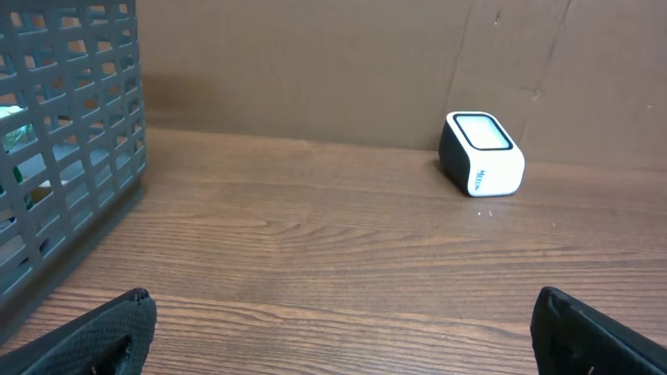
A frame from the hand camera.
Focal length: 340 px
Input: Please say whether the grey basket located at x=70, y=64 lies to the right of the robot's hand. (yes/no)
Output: No.
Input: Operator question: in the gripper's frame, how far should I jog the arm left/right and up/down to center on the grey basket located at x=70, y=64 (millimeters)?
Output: 202 to the left / 45 up
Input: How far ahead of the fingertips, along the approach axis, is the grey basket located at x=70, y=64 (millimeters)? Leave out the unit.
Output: 201
